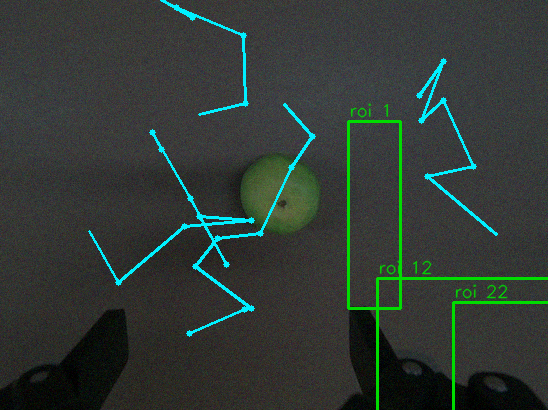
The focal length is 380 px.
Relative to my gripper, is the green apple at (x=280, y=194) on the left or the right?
right
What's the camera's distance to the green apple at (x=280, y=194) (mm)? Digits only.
339
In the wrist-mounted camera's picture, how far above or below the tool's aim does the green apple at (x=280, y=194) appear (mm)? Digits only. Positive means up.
23
